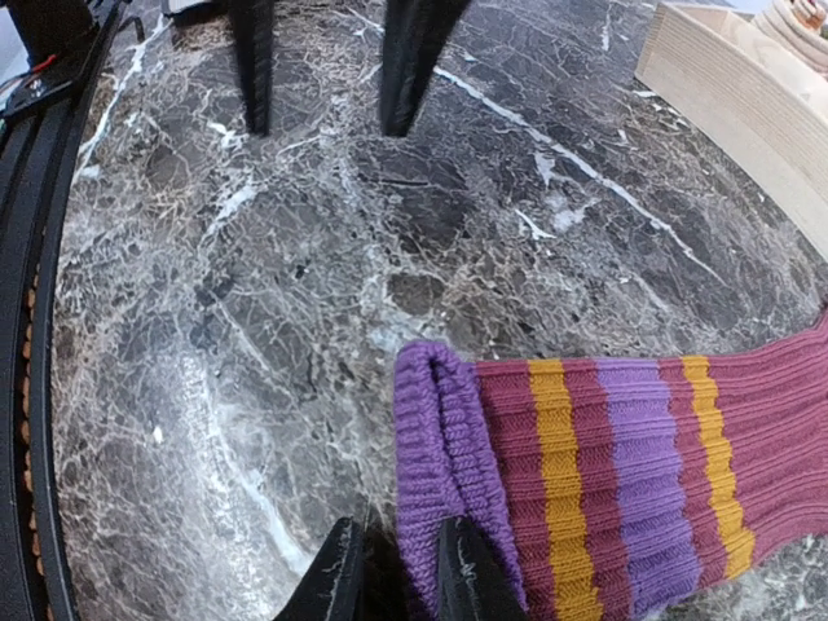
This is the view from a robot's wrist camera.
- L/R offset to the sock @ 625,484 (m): 0.057 right
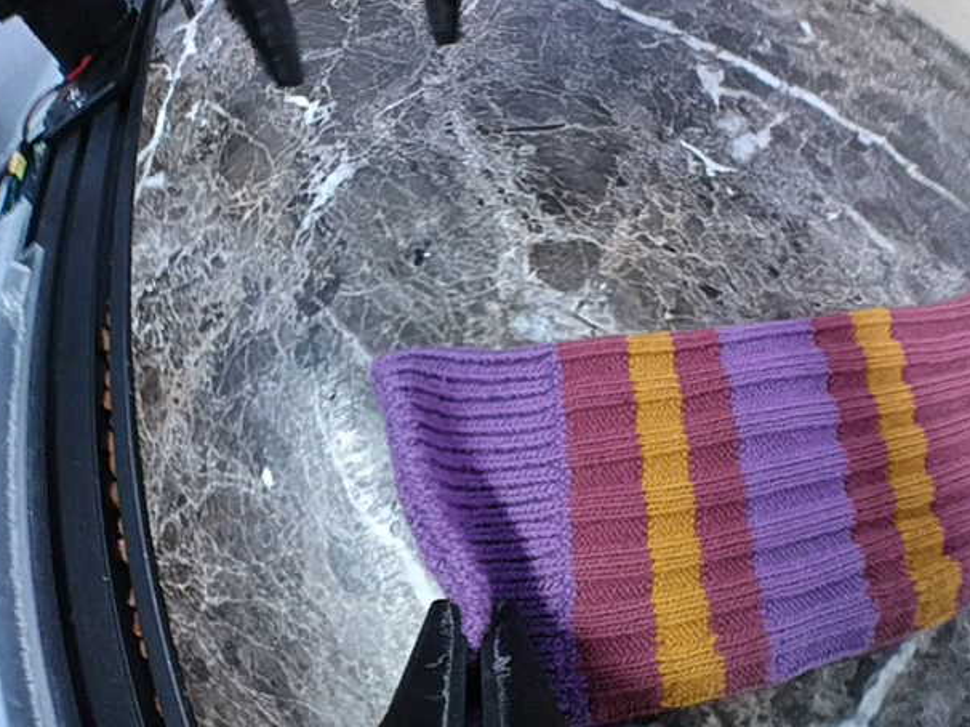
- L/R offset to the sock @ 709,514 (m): 0.043 right
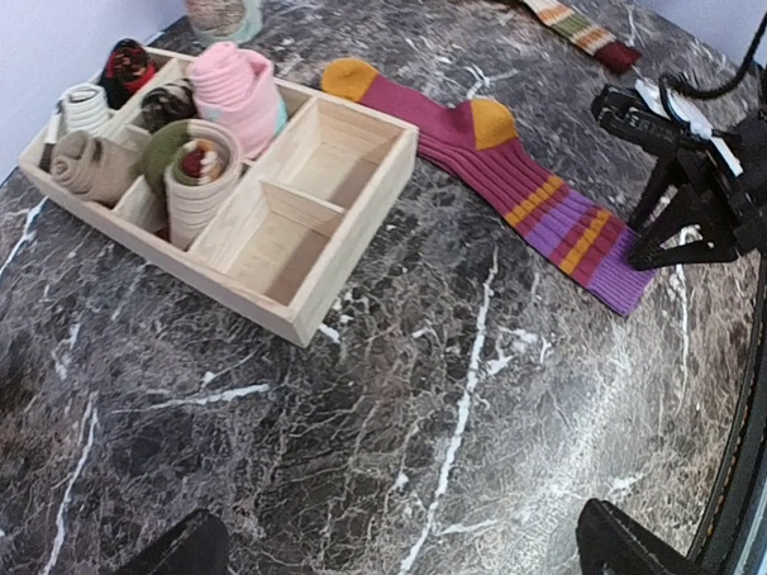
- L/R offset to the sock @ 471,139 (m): 0.058 right
